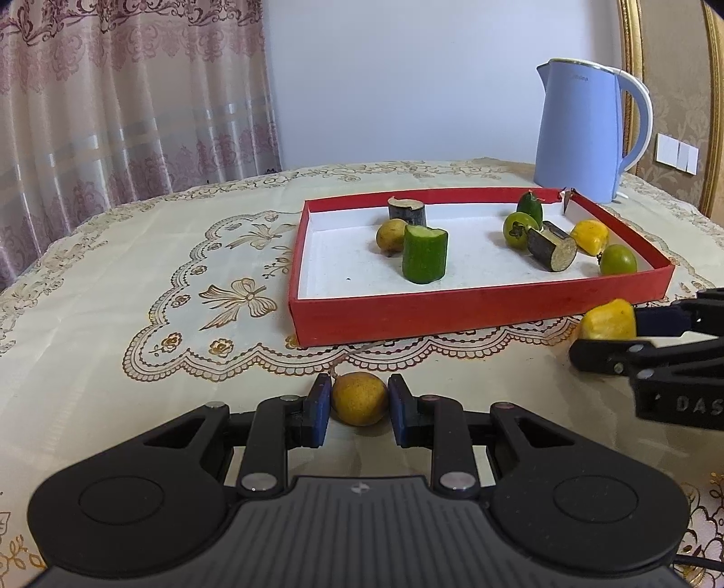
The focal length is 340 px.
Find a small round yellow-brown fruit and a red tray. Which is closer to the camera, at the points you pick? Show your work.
Small round yellow-brown fruit: at (360, 399), depth ~ 13.5 cm
Red tray: at (453, 312), depth ~ 19.2 cm
Depths: 13.5 < 19.2
Closer: small round yellow-brown fruit
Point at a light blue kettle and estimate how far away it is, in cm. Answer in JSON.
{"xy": [584, 131], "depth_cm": 38.4}
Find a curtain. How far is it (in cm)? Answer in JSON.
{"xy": [113, 113], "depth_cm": 62.6}
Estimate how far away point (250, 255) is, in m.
0.31
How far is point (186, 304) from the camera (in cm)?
25.2
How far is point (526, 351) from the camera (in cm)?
18.8
